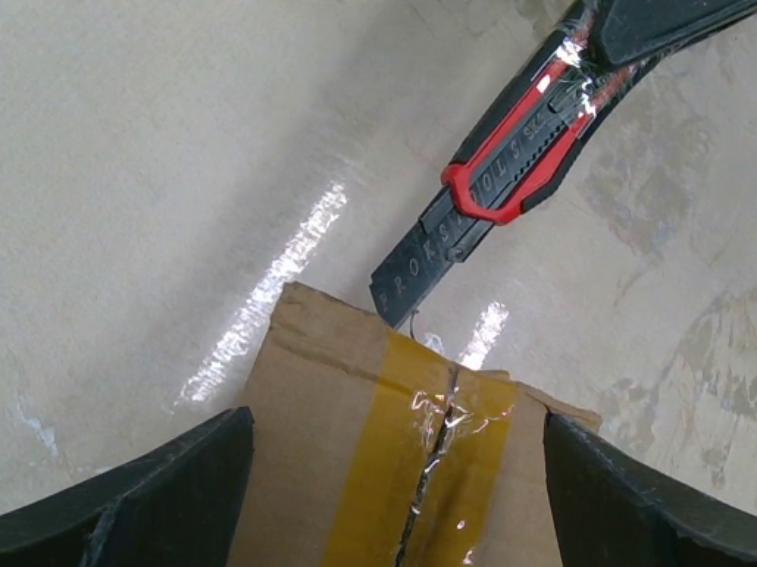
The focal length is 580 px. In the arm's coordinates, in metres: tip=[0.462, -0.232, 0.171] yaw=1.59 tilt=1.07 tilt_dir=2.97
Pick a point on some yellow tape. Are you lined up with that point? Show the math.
Yellow tape: at (406, 416)
Spot straight below the gripper: (378, 425)
Gap right in the picture ≈ 0.009 m
Gap up in the picture ≈ 0.002 m
Picture right, in the arm's axes = (cos(yaw), sin(yaw)) = (cos(1.59), sin(1.59)) = (-0.019, 1.000)
Picture up, in the arm's axes = (-sin(yaw), cos(yaw)) = (-1.000, -0.019)
Move = gap right × picture right + gap up × picture up = 0.009 × (-0.019, 1.000) + 0.002 × (-1.000, -0.019) = (-0.002, 0.009) m
Goal = tip + move = (0.462, -0.232) + (-0.002, 0.009) = (0.460, -0.223) m
Distance to move = √((-0.002)² + 0.009²) = 0.009 m
Lined up (within 0.02 m)? 0.009 < 0.02, so yes
